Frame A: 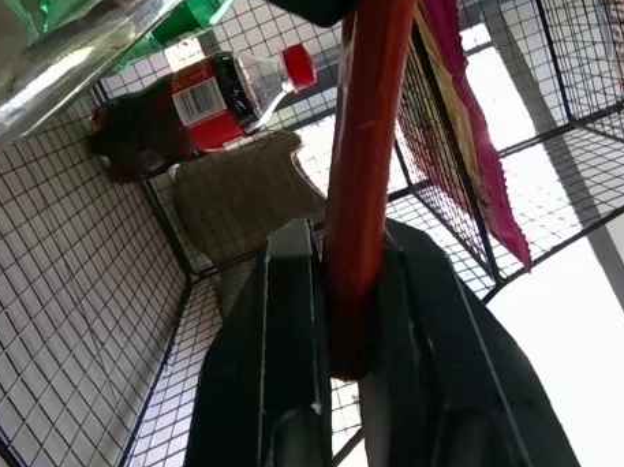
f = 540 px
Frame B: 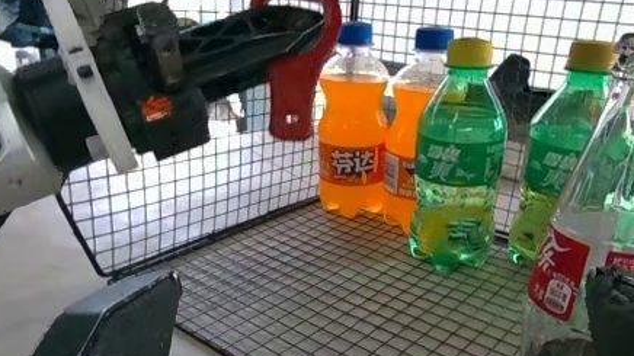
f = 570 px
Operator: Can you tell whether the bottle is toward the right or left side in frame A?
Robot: left
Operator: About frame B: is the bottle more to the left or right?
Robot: right
